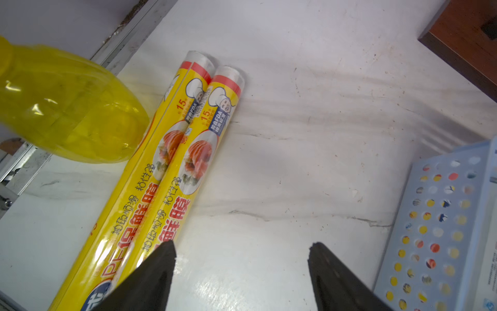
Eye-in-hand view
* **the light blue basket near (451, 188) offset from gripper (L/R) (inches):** 8.2 to the right
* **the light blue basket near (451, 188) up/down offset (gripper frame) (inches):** 0.8 down
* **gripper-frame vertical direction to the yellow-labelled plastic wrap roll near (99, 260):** down
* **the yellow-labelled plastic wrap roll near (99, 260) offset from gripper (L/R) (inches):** 5.4 to the left
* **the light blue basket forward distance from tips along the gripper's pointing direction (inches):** 3.1
